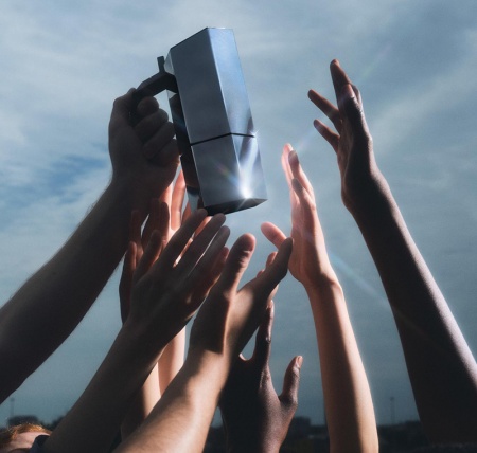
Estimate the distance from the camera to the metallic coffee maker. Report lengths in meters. 1.23m
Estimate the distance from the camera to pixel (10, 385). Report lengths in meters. 1.26m
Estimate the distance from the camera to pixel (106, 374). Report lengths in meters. 1.06m
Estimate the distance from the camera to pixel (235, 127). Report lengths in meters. 1.22m
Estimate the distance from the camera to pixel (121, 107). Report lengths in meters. 1.39m
